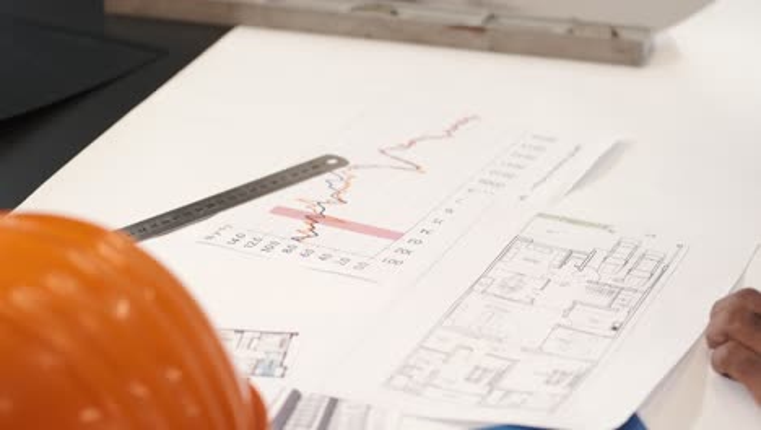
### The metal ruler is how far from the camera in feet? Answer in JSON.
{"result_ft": 4.8}

